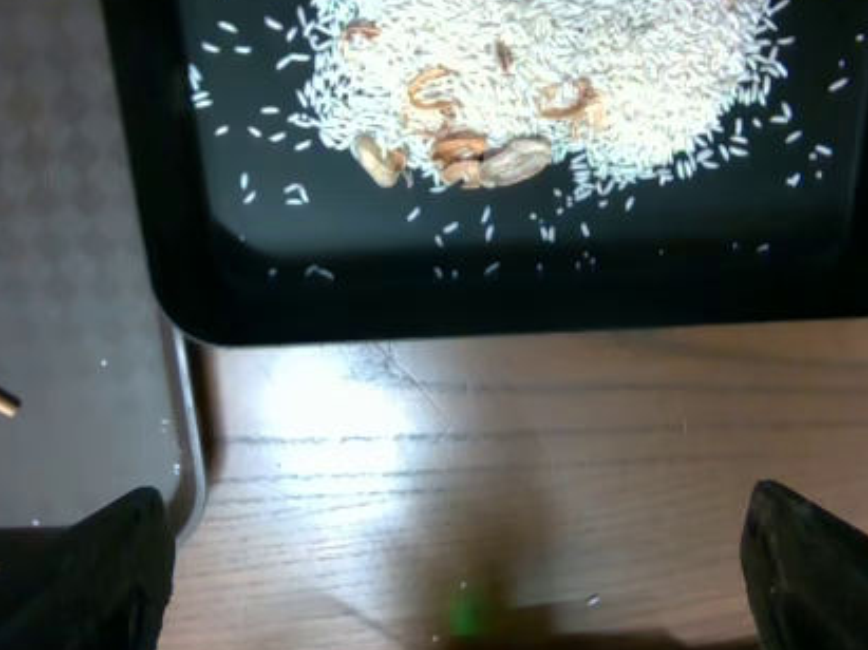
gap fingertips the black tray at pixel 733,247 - 21.6 centimeters
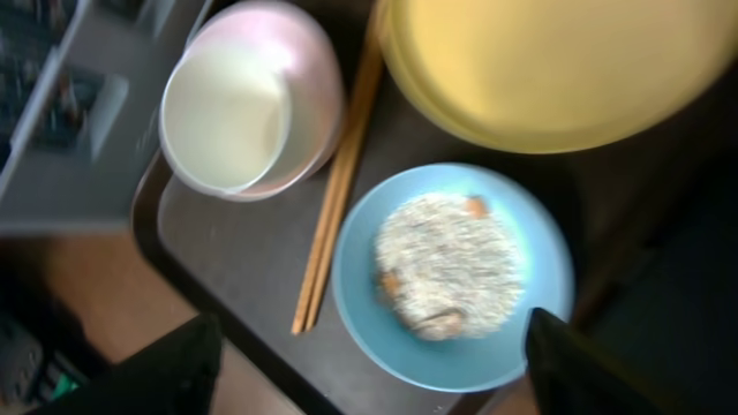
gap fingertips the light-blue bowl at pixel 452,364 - 15.7 centimeters
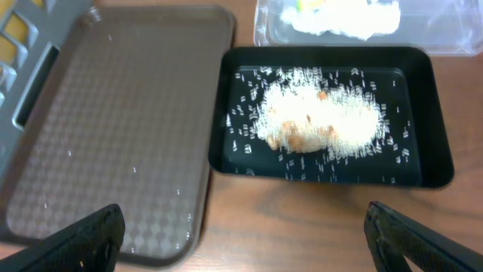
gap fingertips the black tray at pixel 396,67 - 35.9 centimeters
